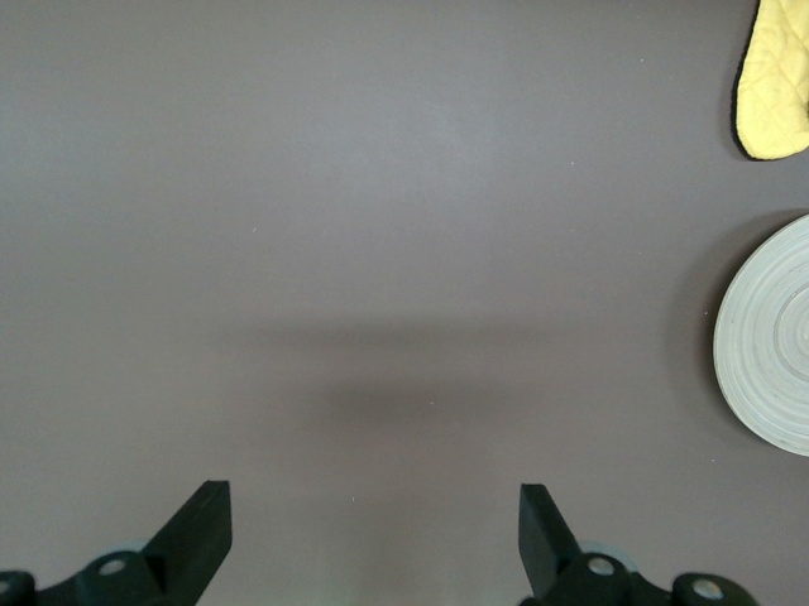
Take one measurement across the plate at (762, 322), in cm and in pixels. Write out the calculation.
True span ≈ 23.2 cm
Edge pixels: (761, 246), (761, 437)
Span in the image = 437 - 246 = 191 px
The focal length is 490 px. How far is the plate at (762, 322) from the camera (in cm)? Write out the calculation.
Distance = focal length × true span / span in the image = 490 × 23.2 / 191 = 59.5 cm
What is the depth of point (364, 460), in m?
0.612
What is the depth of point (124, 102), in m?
0.540
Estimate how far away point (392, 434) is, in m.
0.605
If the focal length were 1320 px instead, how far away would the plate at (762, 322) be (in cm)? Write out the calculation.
Distance = focal length × true span / span in the image = 1320 × 23.2 / 191 = 160.3 cm
